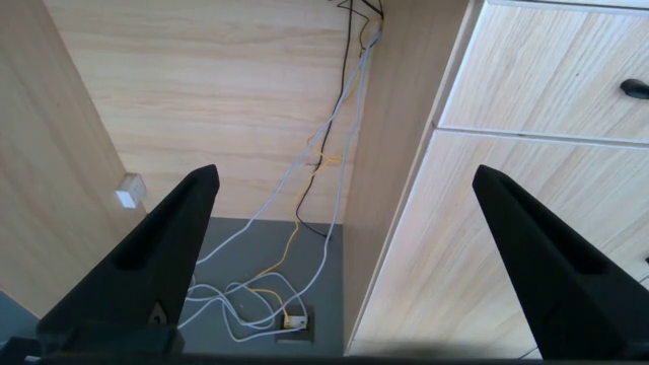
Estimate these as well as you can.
What's the range from the camera to point (420, 82)?
[A] 24.6 centimeters [B] 41.1 centimeters
Answer: B
Am I right that point (419, 143) is closer to the camera than point (121, 166), or not?
[A] No [B] Yes
Answer: B
What's the z-distance of point (350, 180) from the camera?
[A] 110.0 centimeters [B] 62.6 centimeters
Answer: A
Point (544, 256) or point (259, 256), farther from camera?
[A] point (259, 256) [B] point (544, 256)
Answer: A
Let me know whether point (263, 208) is farther from the camera than 53 centimeters.
[A] Yes [B] No
Answer: A
